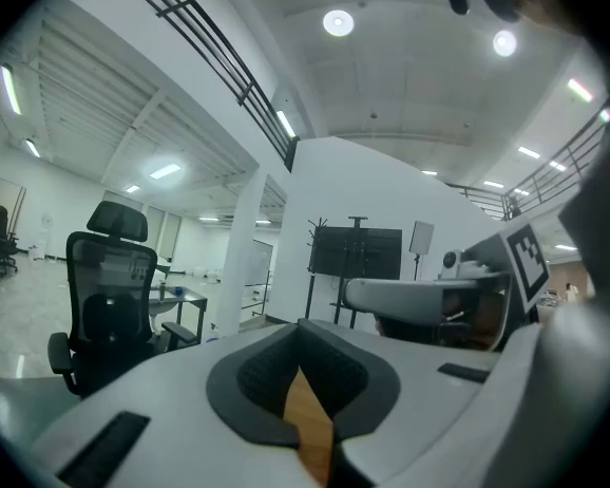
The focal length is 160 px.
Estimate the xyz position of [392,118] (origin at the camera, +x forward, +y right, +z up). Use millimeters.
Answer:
(4261, 3012, 4247)

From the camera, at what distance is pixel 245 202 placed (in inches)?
78.33

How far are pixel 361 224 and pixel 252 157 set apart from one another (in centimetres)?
185.2

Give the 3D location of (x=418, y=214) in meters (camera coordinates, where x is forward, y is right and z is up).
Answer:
(2.258, 1.821, 0.464)

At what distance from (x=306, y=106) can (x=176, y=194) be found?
4.195 metres

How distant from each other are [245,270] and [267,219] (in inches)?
125.04

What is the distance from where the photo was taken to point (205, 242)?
560.0cm

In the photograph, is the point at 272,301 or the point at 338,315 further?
the point at 272,301

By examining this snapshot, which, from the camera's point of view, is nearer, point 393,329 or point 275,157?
point 393,329

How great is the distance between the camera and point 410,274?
2120mm

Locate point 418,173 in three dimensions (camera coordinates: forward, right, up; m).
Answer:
(2.369, 2.008, 1.232)

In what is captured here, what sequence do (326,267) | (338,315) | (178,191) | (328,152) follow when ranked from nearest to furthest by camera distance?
(338,315) → (326,267) → (328,152) → (178,191)

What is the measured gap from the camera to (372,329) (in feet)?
6.589

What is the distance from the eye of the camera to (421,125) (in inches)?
161.37

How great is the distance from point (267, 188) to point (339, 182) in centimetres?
142.7

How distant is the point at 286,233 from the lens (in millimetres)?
2729

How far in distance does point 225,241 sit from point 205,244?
937 mm

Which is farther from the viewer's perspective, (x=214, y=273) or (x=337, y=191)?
(x=214, y=273)

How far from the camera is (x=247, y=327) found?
7.074 ft

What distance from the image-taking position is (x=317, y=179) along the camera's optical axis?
2806mm

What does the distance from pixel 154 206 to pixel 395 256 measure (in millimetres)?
6953

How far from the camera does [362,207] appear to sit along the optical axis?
249.1 centimetres

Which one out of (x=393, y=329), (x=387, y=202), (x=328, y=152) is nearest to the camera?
(x=393, y=329)
